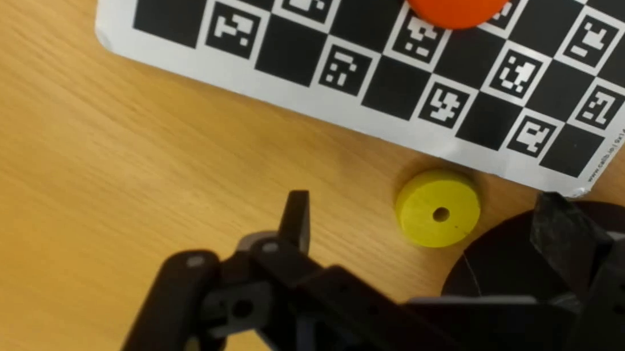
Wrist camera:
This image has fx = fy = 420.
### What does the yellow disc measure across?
0.036 m

